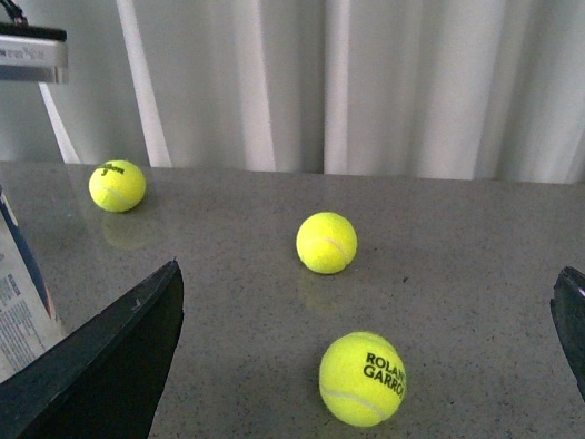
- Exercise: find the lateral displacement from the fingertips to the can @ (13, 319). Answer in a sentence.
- Centering the tool tip on the can @ (13, 319) calls for a sideways translation of 20cm left.
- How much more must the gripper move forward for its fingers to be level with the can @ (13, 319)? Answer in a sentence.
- The approach depth from the fingertips to the can @ (13, 319) is about 11cm.
